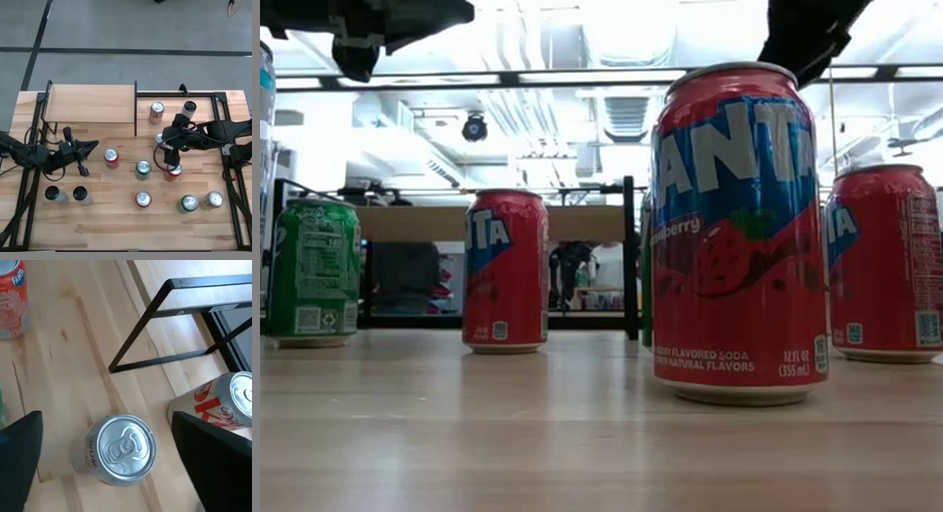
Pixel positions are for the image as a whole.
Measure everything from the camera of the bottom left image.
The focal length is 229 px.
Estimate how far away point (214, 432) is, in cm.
8.0
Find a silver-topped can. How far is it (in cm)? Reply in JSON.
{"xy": [117, 449], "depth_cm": 18.9}
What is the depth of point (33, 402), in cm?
30.9
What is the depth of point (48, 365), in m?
0.332
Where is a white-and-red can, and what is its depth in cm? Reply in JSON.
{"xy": [236, 403], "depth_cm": 23.6}
